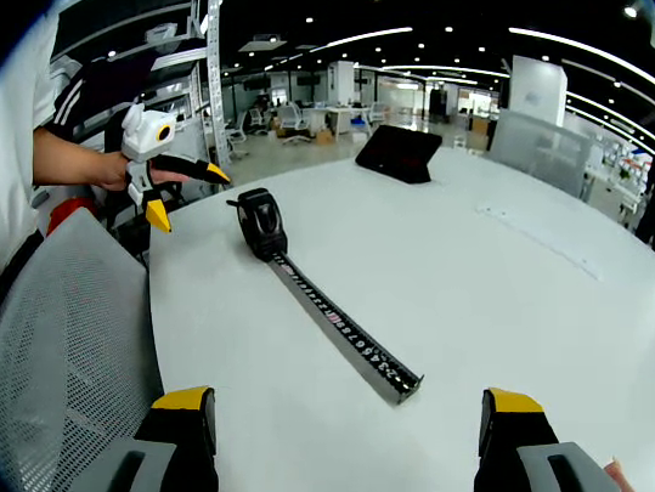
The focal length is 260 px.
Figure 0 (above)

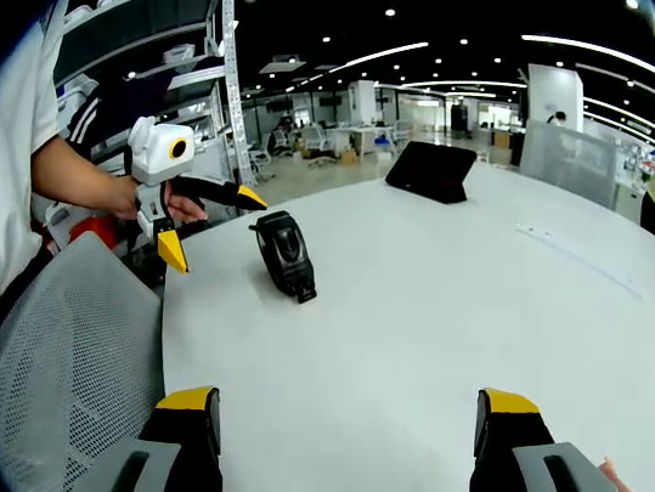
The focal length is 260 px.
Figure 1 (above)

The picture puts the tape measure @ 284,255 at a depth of 28.7 cm.
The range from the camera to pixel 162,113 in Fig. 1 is 108.8 cm.
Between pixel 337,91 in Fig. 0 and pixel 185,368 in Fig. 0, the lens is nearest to pixel 185,368 in Fig. 0.
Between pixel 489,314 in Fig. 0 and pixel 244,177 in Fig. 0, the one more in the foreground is pixel 489,314 in Fig. 0.
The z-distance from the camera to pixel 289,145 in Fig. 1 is 519.6 cm.
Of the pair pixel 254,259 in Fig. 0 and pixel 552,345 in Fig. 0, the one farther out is pixel 254,259 in Fig. 0.
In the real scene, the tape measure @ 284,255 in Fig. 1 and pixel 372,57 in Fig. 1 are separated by 553.0 cm, point to point.
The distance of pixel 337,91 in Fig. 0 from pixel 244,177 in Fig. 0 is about 347.3 cm.
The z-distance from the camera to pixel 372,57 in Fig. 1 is 415.1 cm.
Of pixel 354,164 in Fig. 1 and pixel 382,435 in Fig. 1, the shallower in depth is pixel 382,435 in Fig. 1.
